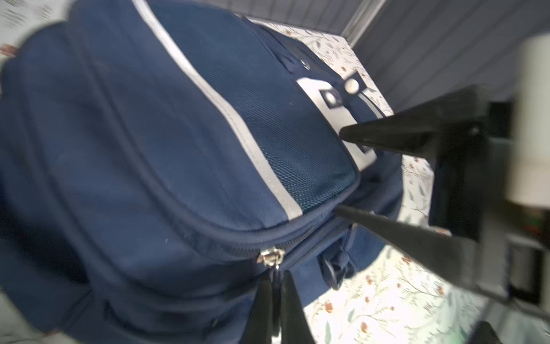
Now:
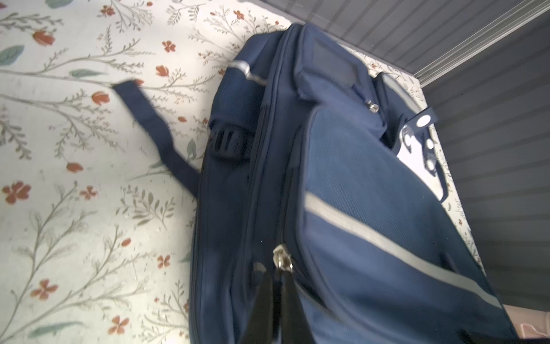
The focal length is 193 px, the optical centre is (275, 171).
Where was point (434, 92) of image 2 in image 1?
[365, 45]
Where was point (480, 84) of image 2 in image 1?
[400, 22]
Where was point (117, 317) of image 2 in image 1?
out of view
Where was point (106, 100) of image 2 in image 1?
out of view
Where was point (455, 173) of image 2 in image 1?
hidden
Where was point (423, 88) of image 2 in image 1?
[354, 45]
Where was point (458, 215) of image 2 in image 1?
hidden
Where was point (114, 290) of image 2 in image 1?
out of view
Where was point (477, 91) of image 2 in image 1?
[400, 28]
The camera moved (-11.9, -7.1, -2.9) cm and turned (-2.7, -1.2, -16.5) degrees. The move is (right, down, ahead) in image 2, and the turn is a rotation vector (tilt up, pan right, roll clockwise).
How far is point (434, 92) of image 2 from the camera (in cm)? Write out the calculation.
In image 1: (365, 45)
Lens distortion: small, but non-square pixels can throw off triangulation
Depth by eye ~ 65.1 cm
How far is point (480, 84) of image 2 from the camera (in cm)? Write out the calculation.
In image 1: (400, 22)
Lens distortion: small, but non-square pixels can throw off triangulation
Depth by eye ~ 55.0 cm
